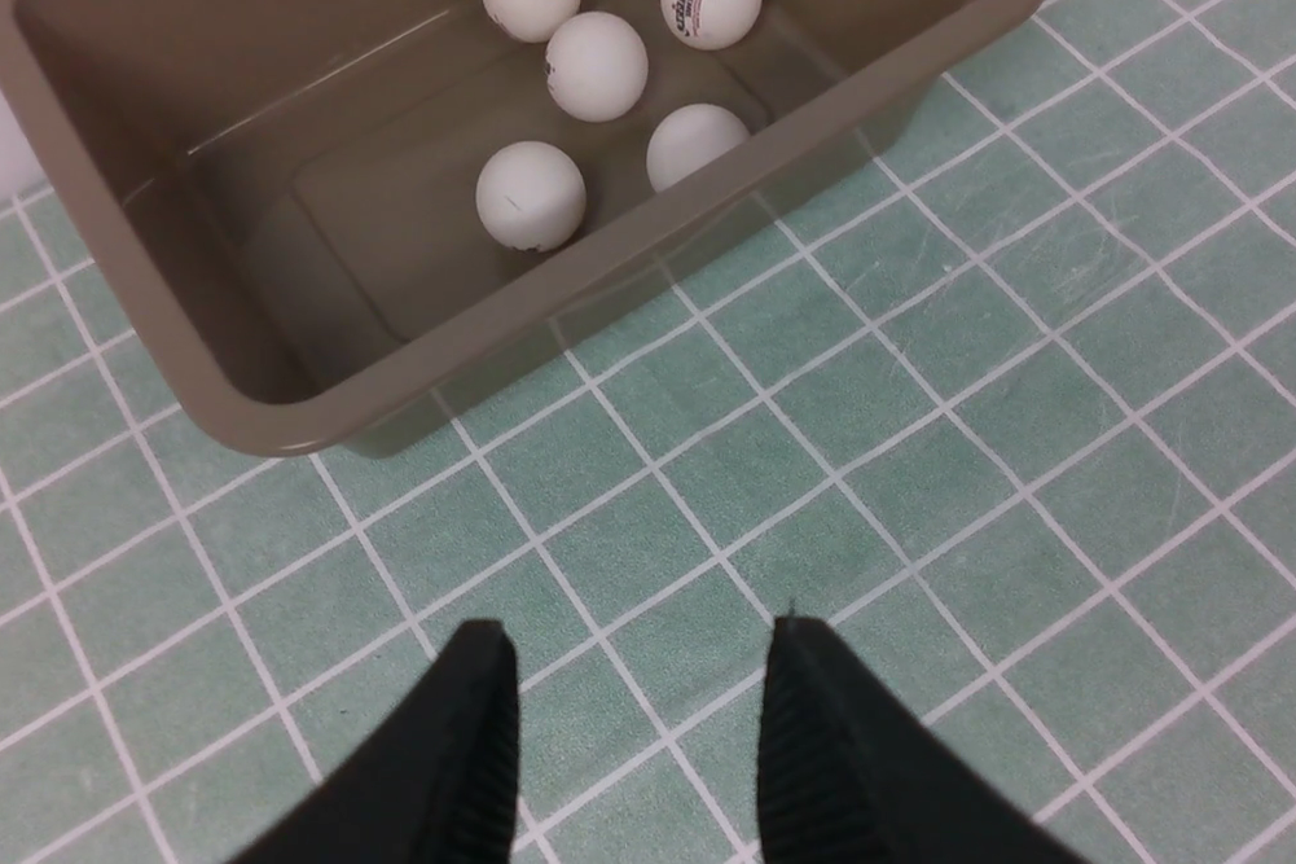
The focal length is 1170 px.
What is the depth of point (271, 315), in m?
0.44
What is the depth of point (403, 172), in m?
0.46
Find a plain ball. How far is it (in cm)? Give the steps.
Location: (593, 52)
Edge pixels: (596, 12), (596, 122)
Span in the image = 122 − 12 = 110 px
True span ≈ 4.0 cm
Distance from the camera = focal length × true span ÷ span in the image = 1170 × 4.0 ÷ 110 = 42.5 cm
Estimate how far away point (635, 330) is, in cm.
42.8
